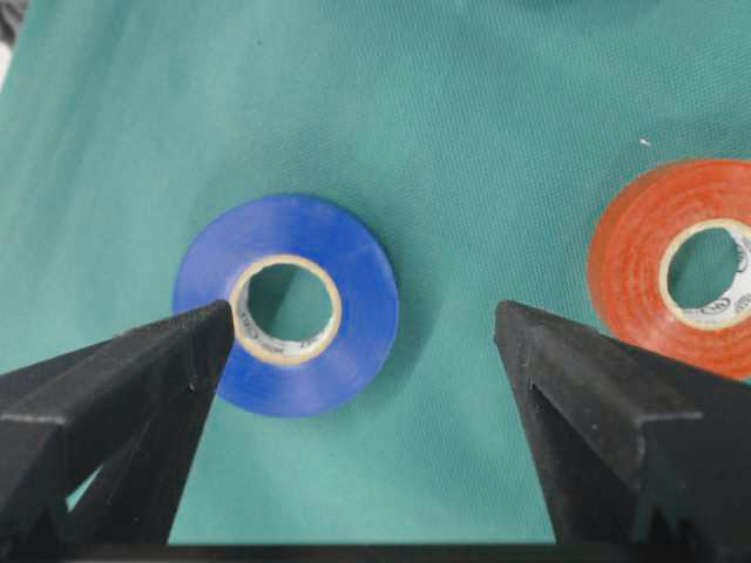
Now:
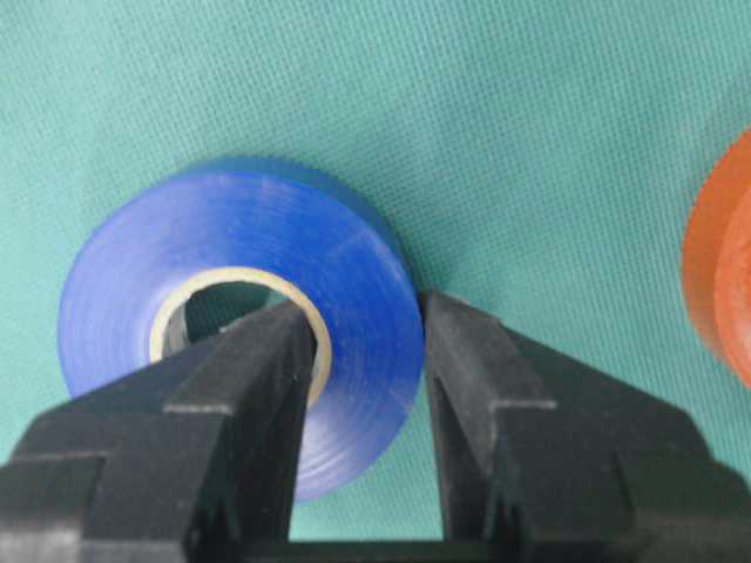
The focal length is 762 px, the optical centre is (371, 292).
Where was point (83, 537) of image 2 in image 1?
moved
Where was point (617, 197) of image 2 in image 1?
[545, 222]
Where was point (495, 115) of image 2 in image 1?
[470, 166]
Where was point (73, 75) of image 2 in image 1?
[210, 125]
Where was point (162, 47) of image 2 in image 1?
[267, 112]
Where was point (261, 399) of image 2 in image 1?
on the gripper
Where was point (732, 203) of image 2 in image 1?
[614, 228]
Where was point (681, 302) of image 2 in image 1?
[585, 293]
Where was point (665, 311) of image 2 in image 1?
[575, 299]
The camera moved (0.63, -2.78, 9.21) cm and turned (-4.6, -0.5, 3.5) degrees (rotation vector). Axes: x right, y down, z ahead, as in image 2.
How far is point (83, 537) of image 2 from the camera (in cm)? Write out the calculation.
In image 1: it moved, so can't triangulate
Depth ≈ 7.9 cm
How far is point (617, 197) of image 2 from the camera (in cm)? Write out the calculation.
In image 1: (545, 222)
Lens distortion: small
With the camera's turn undone = (545, 222) rotated by (4.6, 0.5, -3.5) degrees = (547, 149)
Parallax in x = 547 − 617 = -70 px
Pixels from centre = 547 − 371 = 176 px
Depth = (focal length × move right − pixels from centre × move ahead) / parallax = (762 × 0.63 − 176 × 9.21) / (-70) = (480.06 − 1620.96) / (-70) = -1140.9 / (-70) = 16.3 cm
